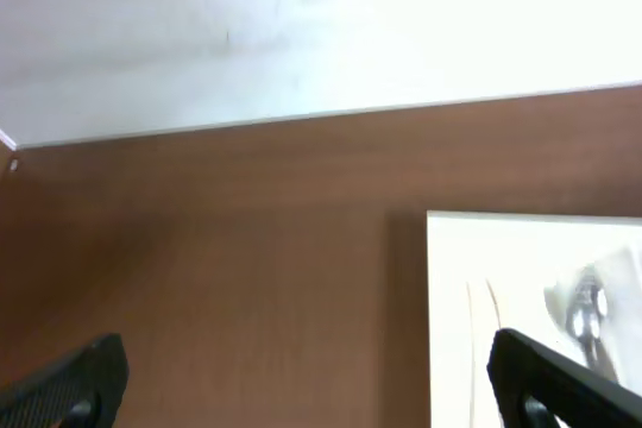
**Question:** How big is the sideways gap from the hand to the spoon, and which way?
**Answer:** Right: 26 centimeters

